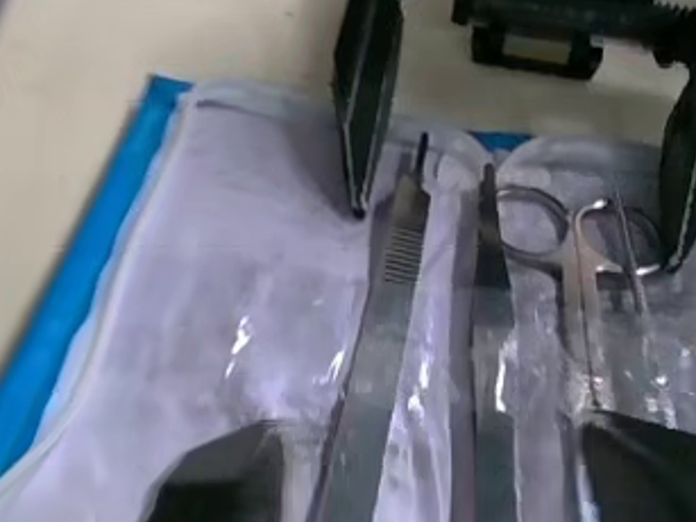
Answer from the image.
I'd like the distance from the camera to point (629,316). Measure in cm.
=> 19.7
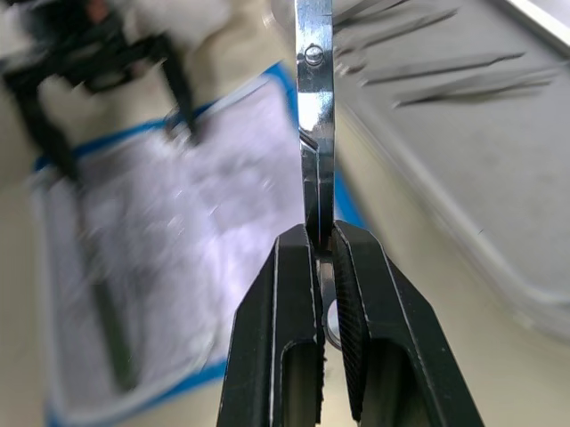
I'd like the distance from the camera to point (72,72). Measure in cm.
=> 21.1
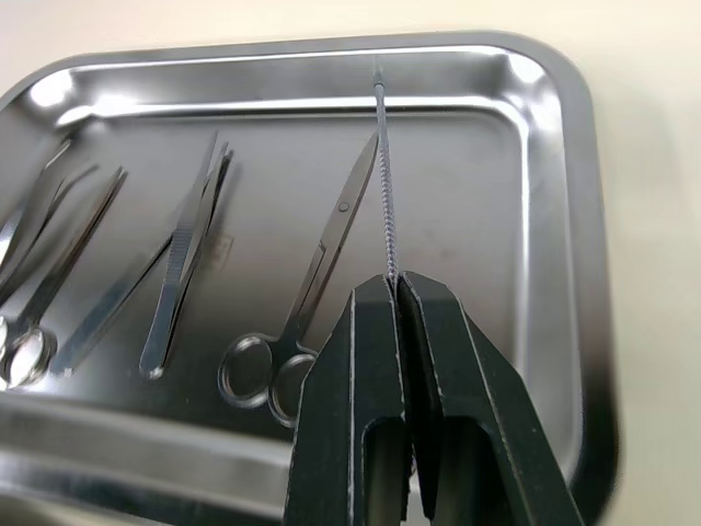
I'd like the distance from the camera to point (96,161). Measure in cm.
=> 24.1
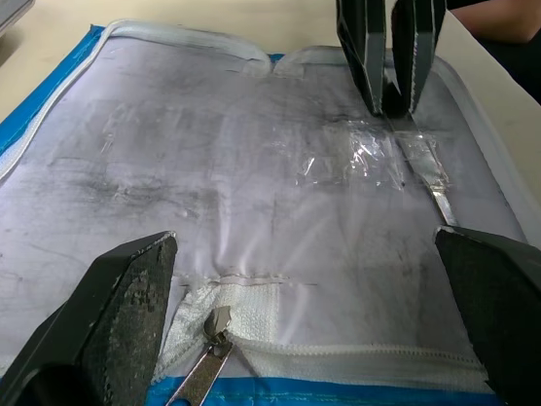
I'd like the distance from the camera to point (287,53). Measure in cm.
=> 20.3
